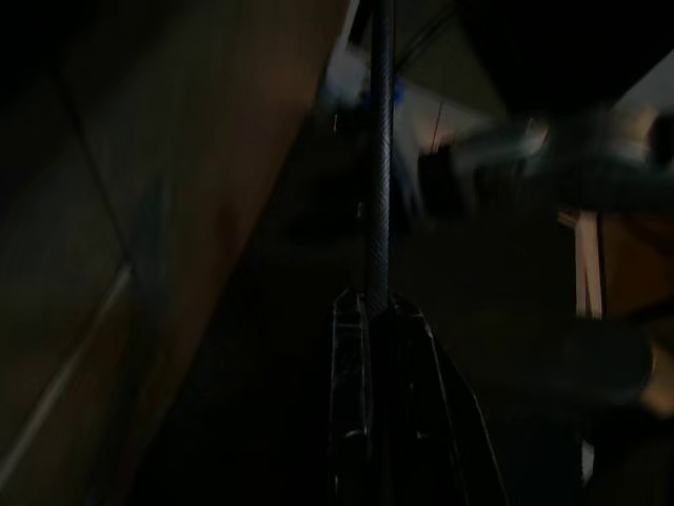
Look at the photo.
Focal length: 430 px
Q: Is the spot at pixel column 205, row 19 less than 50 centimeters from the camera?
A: yes
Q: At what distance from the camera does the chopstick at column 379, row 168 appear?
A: I'd estimate 10.4 centimeters.
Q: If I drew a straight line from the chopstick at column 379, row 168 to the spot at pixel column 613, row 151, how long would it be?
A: I'd say 24.9 centimeters.
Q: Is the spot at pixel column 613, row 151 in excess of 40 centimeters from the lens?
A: no
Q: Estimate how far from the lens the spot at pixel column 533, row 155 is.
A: I'd estimate 29.1 centimeters.
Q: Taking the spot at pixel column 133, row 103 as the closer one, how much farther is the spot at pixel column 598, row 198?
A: It's 6.8 centimeters deeper.
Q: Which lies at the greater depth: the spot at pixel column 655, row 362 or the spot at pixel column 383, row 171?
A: It would be the spot at pixel column 655, row 362.
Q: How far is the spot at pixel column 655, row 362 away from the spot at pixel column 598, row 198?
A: 14.8 centimeters or so.
